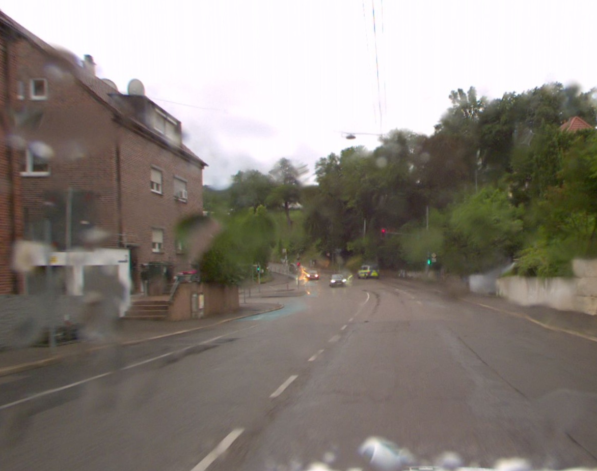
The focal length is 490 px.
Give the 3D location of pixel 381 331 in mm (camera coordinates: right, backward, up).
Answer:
(2519, -14240, -2817)

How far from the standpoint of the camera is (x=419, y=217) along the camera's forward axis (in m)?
73.8

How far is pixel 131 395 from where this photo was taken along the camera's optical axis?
23.9 ft

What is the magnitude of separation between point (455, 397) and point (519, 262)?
22686 millimetres

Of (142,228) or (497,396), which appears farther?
(142,228)

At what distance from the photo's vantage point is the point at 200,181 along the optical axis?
32.3m

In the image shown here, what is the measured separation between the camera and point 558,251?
878 inches

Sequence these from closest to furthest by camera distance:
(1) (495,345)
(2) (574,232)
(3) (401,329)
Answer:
(1) (495,345) < (3) (401,329) < (2) (574,232)

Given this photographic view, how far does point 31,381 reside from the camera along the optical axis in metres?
9.16

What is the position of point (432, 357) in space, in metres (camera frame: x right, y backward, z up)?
(2.61, -9.03, -2.31)

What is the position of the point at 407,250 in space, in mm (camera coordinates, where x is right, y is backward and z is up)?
(15046, -64883, -1986)

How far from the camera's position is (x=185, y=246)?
29686mm

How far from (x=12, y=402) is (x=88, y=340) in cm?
744

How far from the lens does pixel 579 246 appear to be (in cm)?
2060

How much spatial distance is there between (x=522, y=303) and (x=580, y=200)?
7.50 meters

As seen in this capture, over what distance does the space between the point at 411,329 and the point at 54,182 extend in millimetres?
15837

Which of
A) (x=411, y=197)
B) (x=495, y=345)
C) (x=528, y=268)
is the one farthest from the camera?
(x=411, y=197)

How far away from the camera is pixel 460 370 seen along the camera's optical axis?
7.66 m

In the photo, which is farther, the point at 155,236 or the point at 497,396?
the point at 155,236

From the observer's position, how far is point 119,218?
22245mm

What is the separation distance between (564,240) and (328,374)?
1960 centimetres

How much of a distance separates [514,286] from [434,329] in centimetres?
1551

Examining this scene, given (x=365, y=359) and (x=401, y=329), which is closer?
(x=365, y=359)
